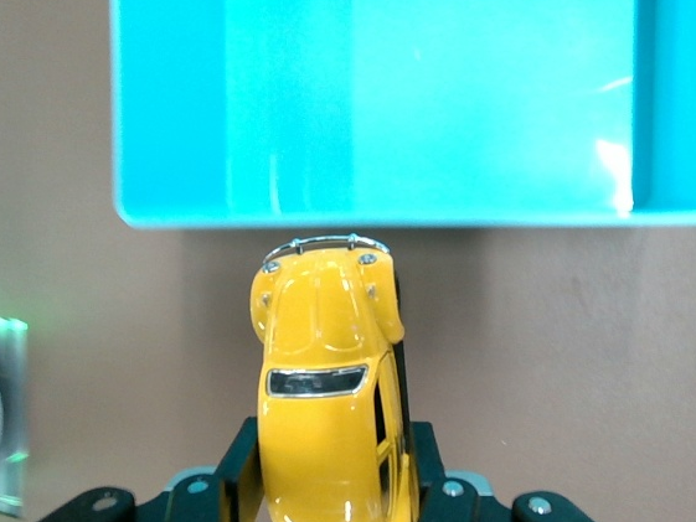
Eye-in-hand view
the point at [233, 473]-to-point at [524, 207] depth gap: 18.0 cm
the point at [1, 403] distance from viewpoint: 47.6 cm
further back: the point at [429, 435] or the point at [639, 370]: the point at [639, 370]
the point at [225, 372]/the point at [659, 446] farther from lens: the point at [225, 372]
